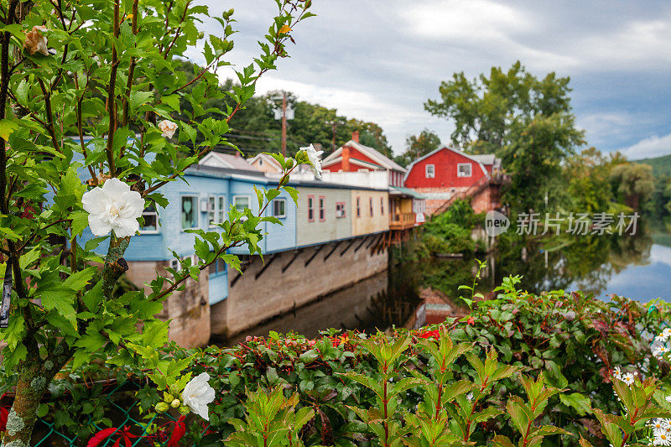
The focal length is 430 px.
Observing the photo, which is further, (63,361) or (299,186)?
(299,186)

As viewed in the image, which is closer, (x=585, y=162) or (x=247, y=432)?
(x=247, y=432)

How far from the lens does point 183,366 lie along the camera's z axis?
1.40 metres

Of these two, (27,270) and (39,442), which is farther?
(39,442)

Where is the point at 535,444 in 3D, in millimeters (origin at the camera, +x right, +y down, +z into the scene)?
(602, 663, 1284)

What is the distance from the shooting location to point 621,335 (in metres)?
2.35

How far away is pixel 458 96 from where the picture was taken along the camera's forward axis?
2132 inches

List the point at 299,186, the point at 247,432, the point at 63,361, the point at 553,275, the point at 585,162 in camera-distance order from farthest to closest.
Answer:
the point at 585,162, the point at 553,275, the point at 299,186, the point at 63,361, the point at 247,432

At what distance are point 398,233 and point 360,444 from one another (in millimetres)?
30268

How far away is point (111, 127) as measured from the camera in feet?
5.21

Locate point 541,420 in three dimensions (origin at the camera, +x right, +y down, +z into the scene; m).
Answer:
(1.04, 0.99, 2.15)

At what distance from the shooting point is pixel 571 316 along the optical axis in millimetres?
2418

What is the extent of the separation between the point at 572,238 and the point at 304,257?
3948 cm

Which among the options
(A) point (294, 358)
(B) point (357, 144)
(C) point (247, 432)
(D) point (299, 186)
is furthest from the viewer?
(B) point (357, 144)

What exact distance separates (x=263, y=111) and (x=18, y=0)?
4068cm

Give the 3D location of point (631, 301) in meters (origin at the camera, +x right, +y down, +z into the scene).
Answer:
(2.00, 0.53, 2.89)

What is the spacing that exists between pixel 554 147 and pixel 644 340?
41914 millimetres

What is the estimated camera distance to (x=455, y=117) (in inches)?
2149

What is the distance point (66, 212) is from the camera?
139cm

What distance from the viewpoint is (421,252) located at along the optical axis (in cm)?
3400

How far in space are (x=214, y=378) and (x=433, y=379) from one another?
1.09 m

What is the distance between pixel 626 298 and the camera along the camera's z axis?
2857mm

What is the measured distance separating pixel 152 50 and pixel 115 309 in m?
0.97
